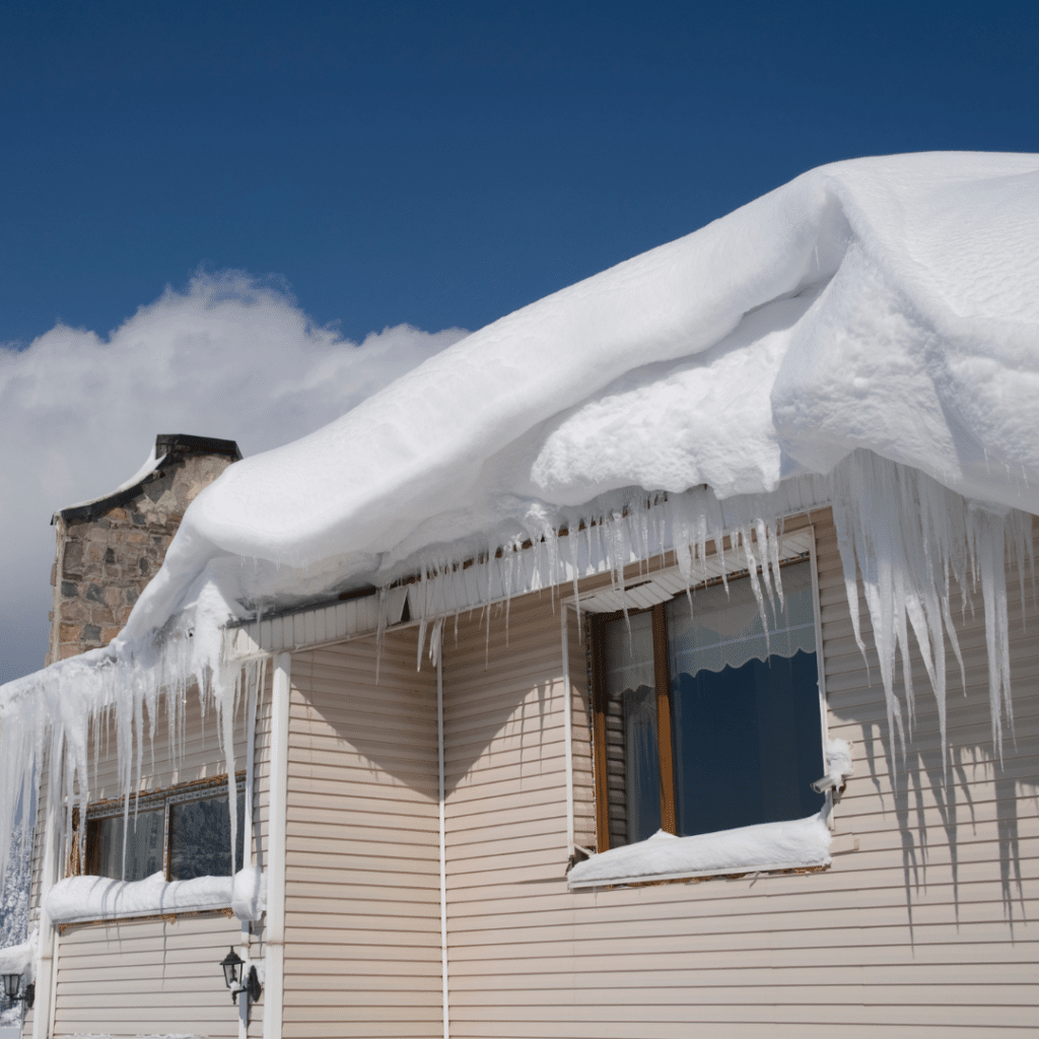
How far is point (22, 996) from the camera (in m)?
8.648
